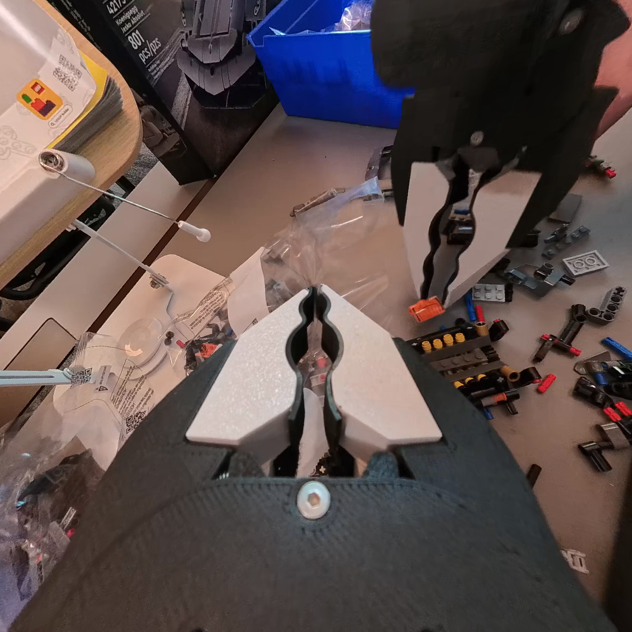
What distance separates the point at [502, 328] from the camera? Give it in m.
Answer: 0.192 metres.
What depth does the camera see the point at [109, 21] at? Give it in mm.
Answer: That's 262 millimetres.
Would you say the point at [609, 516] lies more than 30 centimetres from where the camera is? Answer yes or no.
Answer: No
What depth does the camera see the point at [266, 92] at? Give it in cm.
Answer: Somewhere near 43.4 centimetres.
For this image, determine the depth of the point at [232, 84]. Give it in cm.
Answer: Close to 38.4 centimetres.
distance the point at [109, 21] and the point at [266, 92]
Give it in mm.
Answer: Around 224 millimetres.
